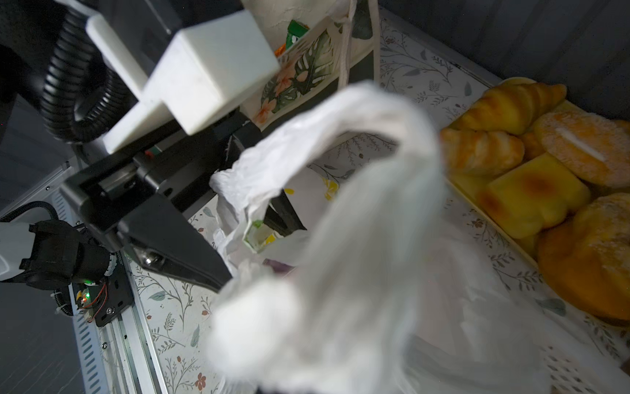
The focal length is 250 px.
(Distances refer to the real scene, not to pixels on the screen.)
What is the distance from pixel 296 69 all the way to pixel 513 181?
312mm

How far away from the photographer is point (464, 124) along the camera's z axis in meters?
0.402

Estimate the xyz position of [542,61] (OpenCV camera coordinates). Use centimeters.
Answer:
(35.8, -20.1, 40.3)

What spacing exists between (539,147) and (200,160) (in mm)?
439

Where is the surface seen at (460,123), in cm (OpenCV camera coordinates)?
(23.3, -11.3, 40.8)

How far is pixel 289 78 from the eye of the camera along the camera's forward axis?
278 millimetres

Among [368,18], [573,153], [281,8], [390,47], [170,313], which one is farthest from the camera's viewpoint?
[390,47]

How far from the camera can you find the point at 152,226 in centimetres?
10.9

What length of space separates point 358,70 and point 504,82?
272 mm

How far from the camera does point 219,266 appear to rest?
122mm

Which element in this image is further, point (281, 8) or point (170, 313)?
point (170, 313)

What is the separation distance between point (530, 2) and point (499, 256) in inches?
13.58

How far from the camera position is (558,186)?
1.081 feet

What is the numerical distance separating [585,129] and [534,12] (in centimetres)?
18.6

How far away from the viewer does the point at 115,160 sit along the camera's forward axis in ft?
0.368

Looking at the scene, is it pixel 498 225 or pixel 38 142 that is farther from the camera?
pixel 38 142

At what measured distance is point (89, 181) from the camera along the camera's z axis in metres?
0.104

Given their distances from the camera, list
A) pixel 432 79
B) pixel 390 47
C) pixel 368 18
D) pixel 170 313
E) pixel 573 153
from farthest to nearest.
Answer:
pixel 390 47 > pixel 432 79 > pixel 170 313 > pixel 573 153 > pixel 368 18

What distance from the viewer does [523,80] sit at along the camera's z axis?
42.1 centimetres

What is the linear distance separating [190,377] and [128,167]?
0.385 m

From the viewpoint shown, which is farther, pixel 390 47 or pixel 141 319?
pixel 390 47

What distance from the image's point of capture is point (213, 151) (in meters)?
0.142

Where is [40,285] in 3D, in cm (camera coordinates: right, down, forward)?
(-41.1, 12.5, 34.6)
